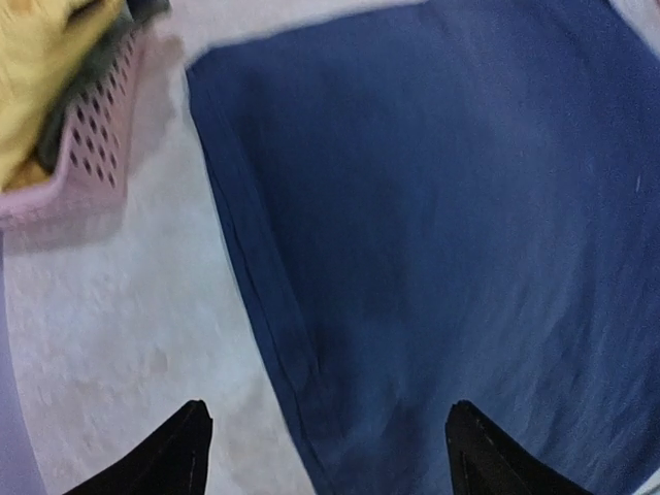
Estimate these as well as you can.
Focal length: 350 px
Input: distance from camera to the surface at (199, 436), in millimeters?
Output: About 85 millimeters from the camera.
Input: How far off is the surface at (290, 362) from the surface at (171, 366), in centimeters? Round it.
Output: They're about 9 centimeters apart.
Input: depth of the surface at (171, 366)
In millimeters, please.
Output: 221 millimeters from the camera.
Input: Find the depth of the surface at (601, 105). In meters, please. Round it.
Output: Maybe 0.24 meters.
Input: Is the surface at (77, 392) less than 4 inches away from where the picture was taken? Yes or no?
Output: no
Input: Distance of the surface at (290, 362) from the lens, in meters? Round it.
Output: 0.22 meters or so.
